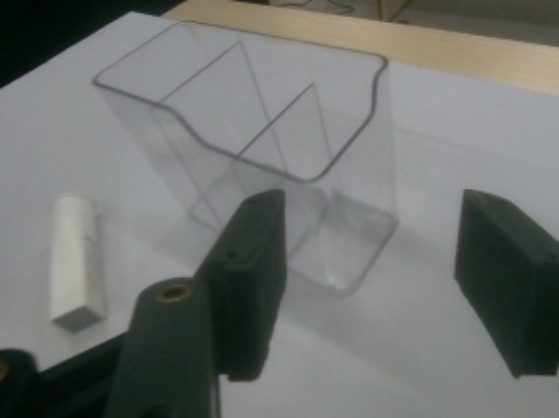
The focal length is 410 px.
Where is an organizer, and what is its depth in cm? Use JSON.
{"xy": [254, 111], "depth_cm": 22.9}
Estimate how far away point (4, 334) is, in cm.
22.4
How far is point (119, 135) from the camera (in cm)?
33.5
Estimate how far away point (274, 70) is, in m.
0.201
